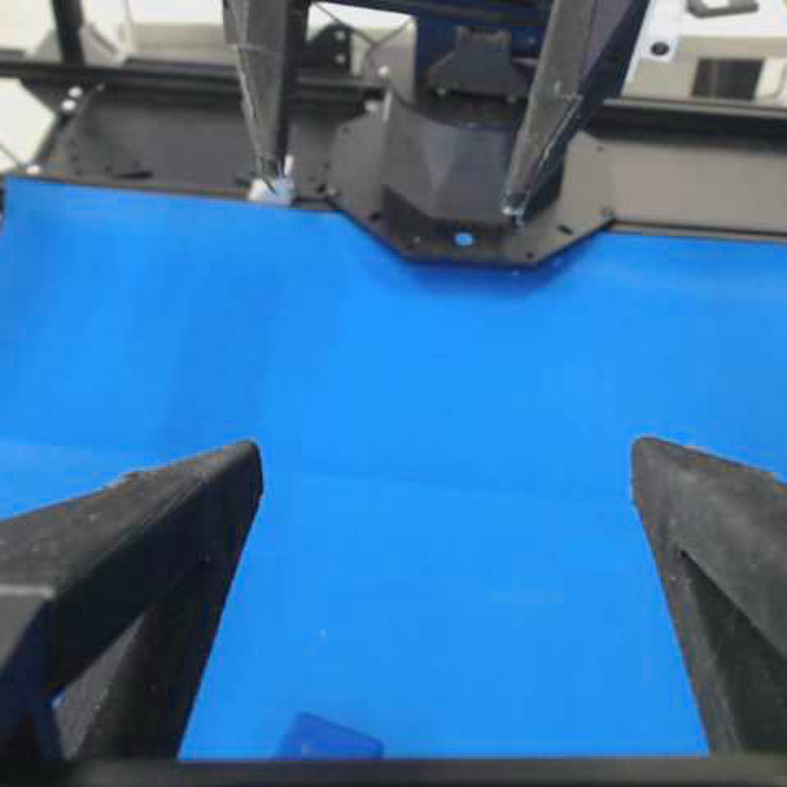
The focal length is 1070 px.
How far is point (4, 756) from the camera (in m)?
0.086
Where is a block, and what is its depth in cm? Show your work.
Pixel: (330, 740)
Opposite edges: (284, 736), (369, 734)
Size in pixels = √((369 - 284)² + (736 - 734)²) = 85 px
Actual size ≈ 3.6 cm
Depth = focal length × actual size / size in pixels = 1070 × 3.6 / 85 = 45.3 cm
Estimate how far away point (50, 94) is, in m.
0.833
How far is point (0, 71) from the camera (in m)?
0.838
